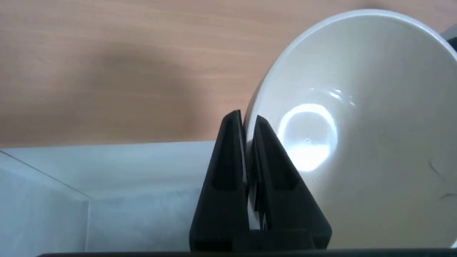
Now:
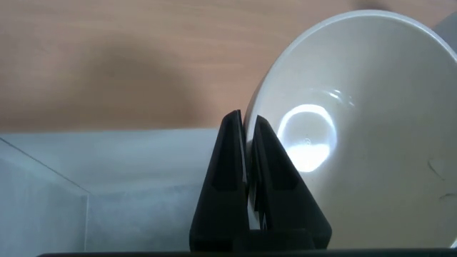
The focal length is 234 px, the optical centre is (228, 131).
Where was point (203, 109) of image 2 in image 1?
[205, 118]
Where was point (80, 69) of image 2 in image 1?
[79, 79]
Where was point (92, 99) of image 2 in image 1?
[91, 110]
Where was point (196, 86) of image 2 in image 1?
[198, 95]
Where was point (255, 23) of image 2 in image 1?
[257, 29]
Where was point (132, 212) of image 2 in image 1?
[133, 215]
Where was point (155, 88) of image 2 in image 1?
[155, 97]
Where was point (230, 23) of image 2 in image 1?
[232, 29]
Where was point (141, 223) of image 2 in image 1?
[142, 227]
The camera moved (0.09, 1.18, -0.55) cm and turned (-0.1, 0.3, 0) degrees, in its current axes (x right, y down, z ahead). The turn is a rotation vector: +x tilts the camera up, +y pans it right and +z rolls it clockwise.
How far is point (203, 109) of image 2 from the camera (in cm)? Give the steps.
In image 1: (205, 118)
Lens distortion: small
With the camera's turn undone = (205, 118) rotated by (0.1, -0.3, 0) degrees = (204, 118)
Shift in y = 118 - 109 = 9 px, too small to triangulate
Estimated depth: about 30.0 cm
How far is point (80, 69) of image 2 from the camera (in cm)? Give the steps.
In image 1: (79, 79)
Lens distortion: small
With the camera's turn undone = (79, 79) rotated by (0.1, -0.3, 0) degrees = (77, 78)
Shift in y = 78 - 69 = 9 px, too small to triangulate
Estimated depth: about 26.2 cm
